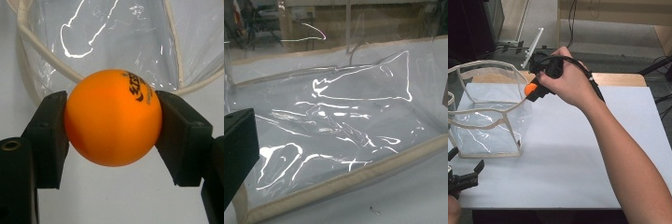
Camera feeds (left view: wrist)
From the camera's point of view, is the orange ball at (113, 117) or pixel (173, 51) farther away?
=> Pixel (173, 51)
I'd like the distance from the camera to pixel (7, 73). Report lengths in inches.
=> About 13.2 inches
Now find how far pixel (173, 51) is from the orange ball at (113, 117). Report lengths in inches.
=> About 12.7 inches
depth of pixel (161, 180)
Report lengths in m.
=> About 0.330 meters
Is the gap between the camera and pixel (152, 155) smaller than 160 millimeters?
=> No
